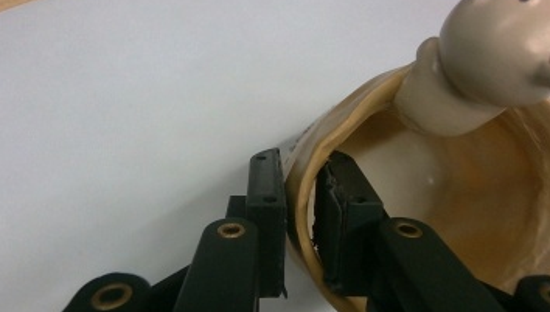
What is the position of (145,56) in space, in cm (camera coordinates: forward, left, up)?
(21.0, 8.1, 6.2)

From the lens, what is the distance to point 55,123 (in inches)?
7.27

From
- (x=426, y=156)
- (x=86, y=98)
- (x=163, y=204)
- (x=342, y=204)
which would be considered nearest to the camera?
(x=342, y=204)

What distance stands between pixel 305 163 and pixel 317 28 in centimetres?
16.1

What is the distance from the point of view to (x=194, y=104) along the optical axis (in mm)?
194

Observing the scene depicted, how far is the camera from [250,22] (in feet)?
0.747

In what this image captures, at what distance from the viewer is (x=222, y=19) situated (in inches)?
8.99

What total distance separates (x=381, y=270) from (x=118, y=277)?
0.053 metres

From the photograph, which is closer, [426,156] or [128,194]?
[426,156]

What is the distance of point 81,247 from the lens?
0.504 ft

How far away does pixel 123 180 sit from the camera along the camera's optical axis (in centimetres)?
17.0

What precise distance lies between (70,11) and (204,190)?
16.4 centimetres

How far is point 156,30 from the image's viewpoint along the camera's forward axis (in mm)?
221

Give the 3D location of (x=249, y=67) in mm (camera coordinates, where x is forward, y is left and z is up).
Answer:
(209, 16, 54)

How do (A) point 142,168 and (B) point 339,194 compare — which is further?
(A) point 142,168

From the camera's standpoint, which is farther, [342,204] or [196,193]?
[196,193]

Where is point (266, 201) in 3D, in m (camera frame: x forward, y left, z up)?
(0.083, 0.002, -0.011)

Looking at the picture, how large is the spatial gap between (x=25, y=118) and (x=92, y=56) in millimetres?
54

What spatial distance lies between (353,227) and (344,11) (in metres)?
0.199

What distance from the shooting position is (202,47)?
0.216 meters

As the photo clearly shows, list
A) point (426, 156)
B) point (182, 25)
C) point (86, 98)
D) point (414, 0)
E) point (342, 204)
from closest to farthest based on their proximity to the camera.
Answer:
1. point (342, 204)
2. point (426, 156)
3. point (86, 98)
4. point (182, 25)
5. point (414, 0)

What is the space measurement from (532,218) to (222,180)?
4.97 inches

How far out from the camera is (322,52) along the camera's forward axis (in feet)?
0.714
